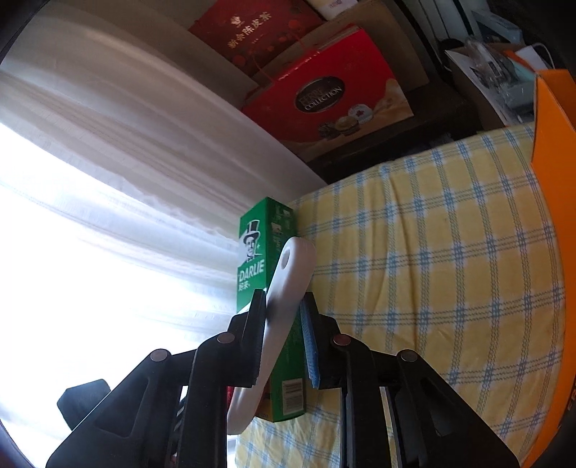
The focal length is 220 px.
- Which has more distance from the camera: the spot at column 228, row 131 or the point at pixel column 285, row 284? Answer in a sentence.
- For the point at pixel column 285, row 284 versus the spot at column 228, row 131, the deeper object is the spot at column 228, row 131.
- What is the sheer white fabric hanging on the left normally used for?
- It is a curtain, normally used to soften daylight and give some privacy at a window.
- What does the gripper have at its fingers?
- A long white object with a hole near its end
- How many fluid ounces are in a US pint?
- There are 16 US fluid ounces in one US pint.
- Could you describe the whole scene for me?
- A black gripper reaches over a surface covered with a yellow and blue-grey plaid cloth, with a long white object at its fingers and a green box beside it. A sheer white curtain hangs along the left side, with bright light coming through it. Red boxes and other items sit in the background, and something orange stands at the right edge.
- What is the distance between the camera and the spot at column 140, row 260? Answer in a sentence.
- The distance between the lens and the spot at column 140, row 260 is 12.2 inches.
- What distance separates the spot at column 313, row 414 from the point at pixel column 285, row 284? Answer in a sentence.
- The spot at column 313, row 414 and the point at pixel column 285, row 284 are 6.0 inches apart.
